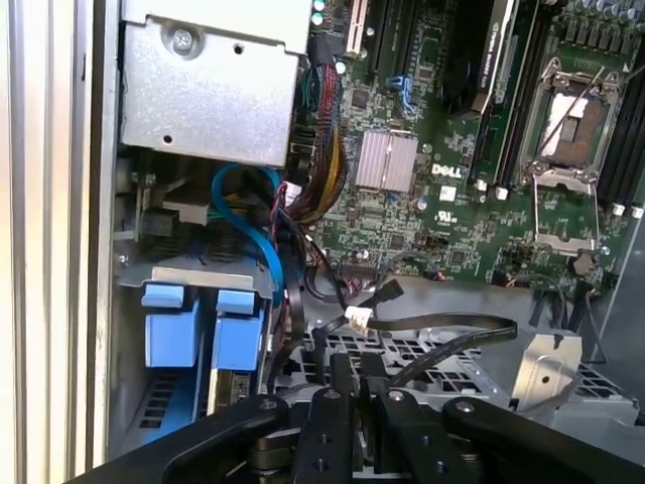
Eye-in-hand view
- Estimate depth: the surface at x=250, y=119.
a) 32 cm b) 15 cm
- b) 15 cm
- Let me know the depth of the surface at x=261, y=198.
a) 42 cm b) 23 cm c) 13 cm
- b) 23 cm
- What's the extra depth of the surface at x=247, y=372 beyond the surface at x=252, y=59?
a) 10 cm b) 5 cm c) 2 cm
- b) 5 cm
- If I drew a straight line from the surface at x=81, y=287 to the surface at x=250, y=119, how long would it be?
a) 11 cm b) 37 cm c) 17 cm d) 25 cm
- d) 25 cm
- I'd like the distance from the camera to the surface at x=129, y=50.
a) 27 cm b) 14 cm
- b) 14 cm
